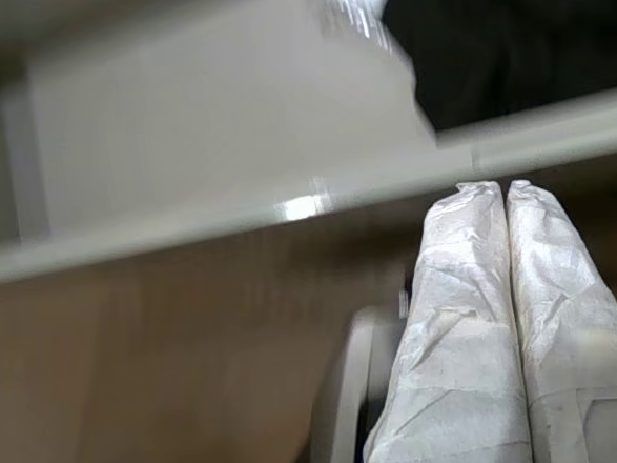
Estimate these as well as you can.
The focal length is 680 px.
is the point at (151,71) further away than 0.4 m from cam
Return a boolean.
True
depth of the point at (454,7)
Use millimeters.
Roughly 513 mm from the viewpoint.
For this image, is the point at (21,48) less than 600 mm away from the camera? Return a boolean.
False
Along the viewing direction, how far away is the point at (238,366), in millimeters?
Roughly 1312 mm.
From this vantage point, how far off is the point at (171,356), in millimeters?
Around 1414 mm.
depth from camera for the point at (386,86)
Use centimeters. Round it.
The point at (386,86) sits about 67 cm away.
